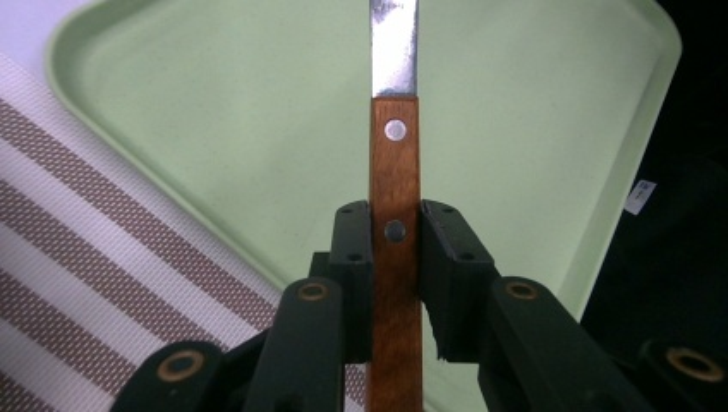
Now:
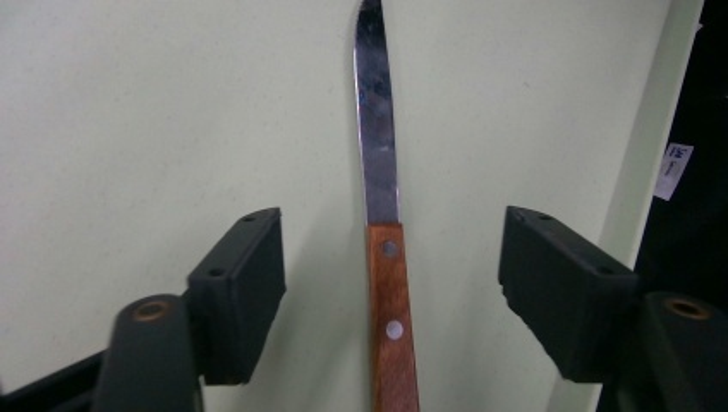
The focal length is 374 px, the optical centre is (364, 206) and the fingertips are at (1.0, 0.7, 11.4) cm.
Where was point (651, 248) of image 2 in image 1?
[622, 244]
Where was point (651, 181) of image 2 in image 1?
[623, 197]
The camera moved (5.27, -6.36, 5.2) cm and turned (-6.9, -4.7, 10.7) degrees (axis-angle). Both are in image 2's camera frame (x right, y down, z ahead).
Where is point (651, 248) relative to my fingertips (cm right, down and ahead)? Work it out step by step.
In image 1: (622, 244)
Lens distortion: small
Without the rotation = (622, 244) rotated by (6.9, 4.7, -10.7) degrees = (669, 145)
Parallax in y = 145 − 248 = -103 px
Pixels from centre = 145 − 206 = -61 px
Depth = (focal length × move down − pixels from centre × move ahead) ÷ parallax = (374 × (-6.36) − (-61) × 5.2) ÷ (-103) = (-2378.64 − (-317.2)) ÷ (-103) = -2061.44 ÷ (-103) = 20.0 cm
Right of the camera ≈ 15.6 cm
Down from the camera ≈ 2.3 cm
From the fingertips = (right, down, depth) − fingertips = (15.6, 2.3, 20.0) − (1.0, 0.7, 11.4) = (14.6, 1.6, 8.6) cm
Is that point where the fingertips would close? no
